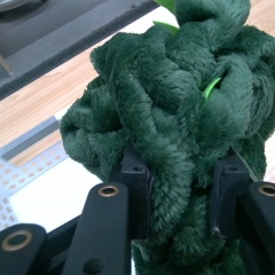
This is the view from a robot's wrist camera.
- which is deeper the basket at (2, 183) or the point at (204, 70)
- It's the basket at (2, 183).
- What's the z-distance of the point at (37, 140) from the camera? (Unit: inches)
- Around 12.3 inches.
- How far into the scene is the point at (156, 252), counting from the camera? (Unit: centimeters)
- About 8.2 centimeters.
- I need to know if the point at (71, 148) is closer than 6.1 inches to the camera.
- yes
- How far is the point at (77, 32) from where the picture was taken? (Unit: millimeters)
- 1433 millimeters, roughly.
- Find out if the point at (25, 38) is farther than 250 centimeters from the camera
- no
